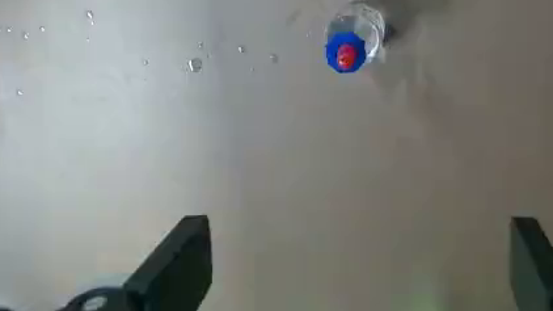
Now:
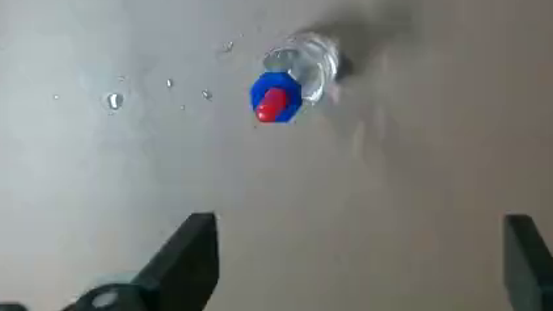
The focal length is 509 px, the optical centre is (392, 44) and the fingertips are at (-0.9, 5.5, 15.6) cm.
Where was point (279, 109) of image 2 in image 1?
[352, 60]
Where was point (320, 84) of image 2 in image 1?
[375, 44]
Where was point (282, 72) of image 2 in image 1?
[350, 32]
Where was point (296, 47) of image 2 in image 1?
[354, 14]
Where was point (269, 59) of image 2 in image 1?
[335, 23]
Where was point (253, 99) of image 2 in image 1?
[328, 52]
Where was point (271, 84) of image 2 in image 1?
[343, 41]
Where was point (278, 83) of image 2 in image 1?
[348, 40]
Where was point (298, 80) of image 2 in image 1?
[362, 38]
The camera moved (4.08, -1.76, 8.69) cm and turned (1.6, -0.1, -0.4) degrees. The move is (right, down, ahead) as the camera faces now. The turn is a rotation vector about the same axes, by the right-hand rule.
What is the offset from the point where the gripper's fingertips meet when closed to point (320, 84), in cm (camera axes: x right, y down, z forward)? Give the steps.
In image 1: (375, 44)
Lens distortion: small
Without the rotation = (375, 44) rotated by (-1.6, 0.1, 0.4) degrees = (376, 58)
Shift in x = 376 − 320 = 56 px
Pixels from centre = 376 − 392 = -16 px
Depth = (focal length × move right − pixels from centre × move ahead) / shift = (509 × 4.08 − (-16) × 8.69) / 56 = (2076.72 − (-139.04)) / 56 = 2215.76 / 56 = 39.6 cm
Right of the camera = (x − centre x) × depth / focal length = (320 − 392) × 39.6 / 509 = -5.6 cm
Down from the camera = (y − centre y) × depth / focal length = (84 − 44) × 39.6 / 509 = 3.1 cm
Offset = (right, down, depth) − fingertips = (-5.6, 3.1, 39.6) − (-0.9, 5.5, 15.6) = (-4.7, -2.4, 24.0) cm
Would the fingertips close on that exact spot? no
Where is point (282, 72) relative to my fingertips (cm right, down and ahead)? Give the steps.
In image 1: (350, 32)
Lens distortion: small
Without the rotation = (350, 32) rotated by (-1.6, 0.1, 0.4) degrees = (351, 46)
Shift in x = 351 − 282 = 69 px
Pixels from centre = 351 − 392 = -41 px
Depth = (focal length × move right − pixels from centre × move ahead) / shift = (509 × 4.08 − (-41) × 8.69) / 69 = (2076.72 − (-356.29)) / 69 = 2433.01 / 69 = 35.3 cm
Right of the camera = (x − centre x) × depth / focal length = (282 − 392) × 35.3 / 509 = -7.6 cm
Down from the camera = (y − centre y) × depth / focal length = (72 − 44) × 35.3 / 509 = 1.9 cm
Offset = (right, down, depth) − fingertips = (-7.6, 1.9, 35.3) − (-0.9, 5.5, 15.6) = (-6.7, -3.6, 19.7) cm
Would the fingertips close on that exact spot? no
